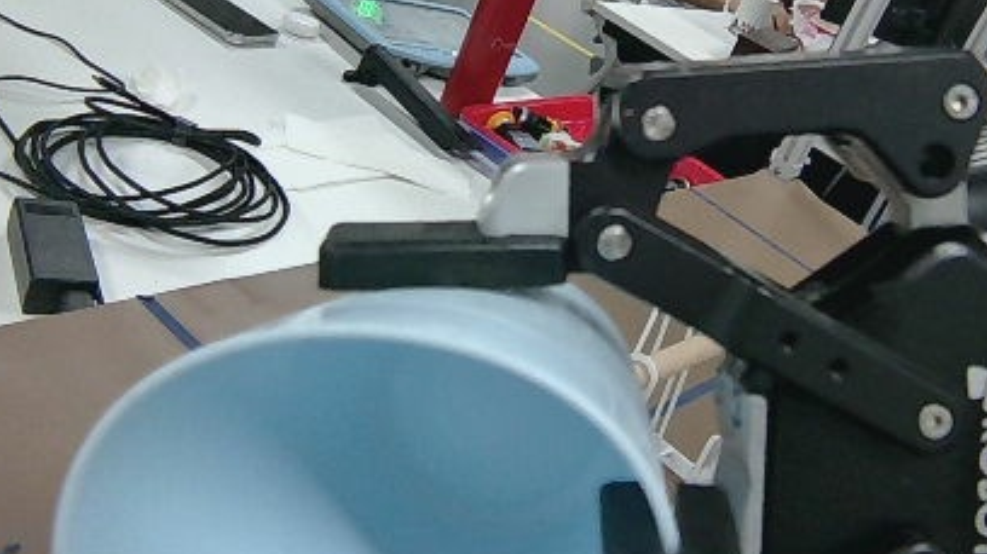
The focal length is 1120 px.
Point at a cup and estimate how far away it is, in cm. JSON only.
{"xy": [364, 477], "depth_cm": 20.1}
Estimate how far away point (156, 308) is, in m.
0.703
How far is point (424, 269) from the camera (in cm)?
16.7
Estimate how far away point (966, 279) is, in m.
0.179
